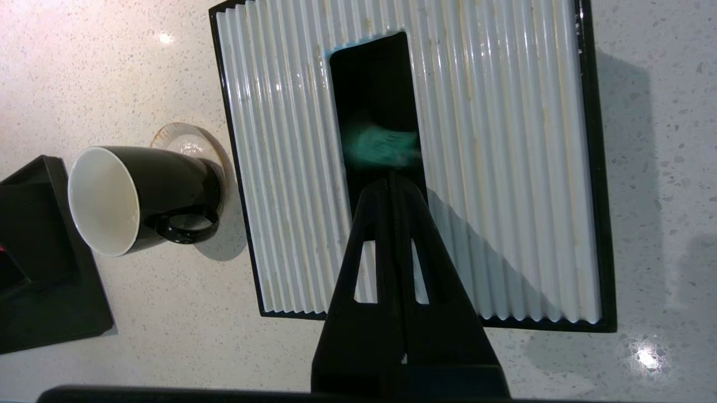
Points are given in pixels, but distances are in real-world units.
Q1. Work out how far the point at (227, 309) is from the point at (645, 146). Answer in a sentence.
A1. It's about 39 centimeters.

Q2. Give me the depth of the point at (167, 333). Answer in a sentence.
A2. The point at (167, 333) sits about 43 centimeters away.

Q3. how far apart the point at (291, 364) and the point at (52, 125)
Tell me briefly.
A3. Estimated: 44 centimeters.

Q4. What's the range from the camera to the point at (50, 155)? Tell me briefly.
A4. Approximately 48 centimeters.

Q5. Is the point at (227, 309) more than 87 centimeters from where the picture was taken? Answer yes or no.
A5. no

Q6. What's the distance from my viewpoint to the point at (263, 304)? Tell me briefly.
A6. Roughly 16 centimeters from the viewpoint.

